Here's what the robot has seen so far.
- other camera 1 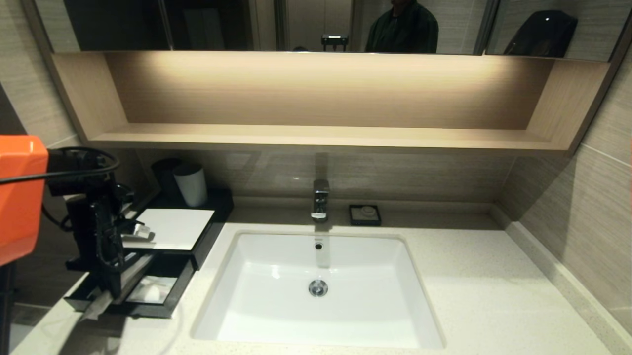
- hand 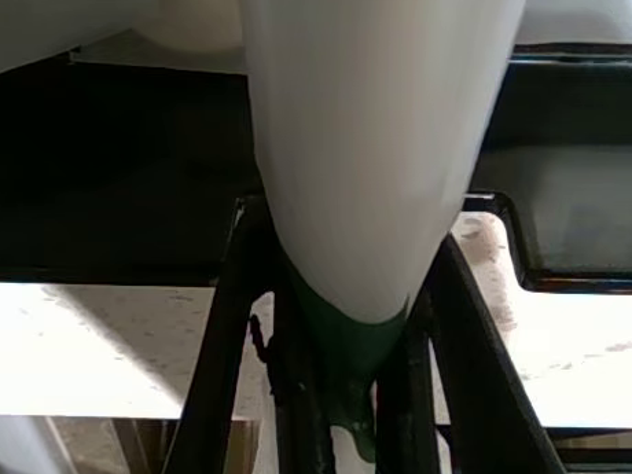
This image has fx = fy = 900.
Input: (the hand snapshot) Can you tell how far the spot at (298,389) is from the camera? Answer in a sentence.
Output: The depth is 10.1 cm.
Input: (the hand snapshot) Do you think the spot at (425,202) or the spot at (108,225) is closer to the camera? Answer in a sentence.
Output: Pretty sure it's the spot at (425,202).
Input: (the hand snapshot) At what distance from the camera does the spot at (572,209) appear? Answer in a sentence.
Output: It's about 14.1 cm away.
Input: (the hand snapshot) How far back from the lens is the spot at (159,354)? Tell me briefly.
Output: 25.3 cm from the camera.
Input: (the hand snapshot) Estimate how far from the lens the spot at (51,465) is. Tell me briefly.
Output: 77.3 cm from the camera.
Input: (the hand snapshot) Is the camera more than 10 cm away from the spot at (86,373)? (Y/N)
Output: Y
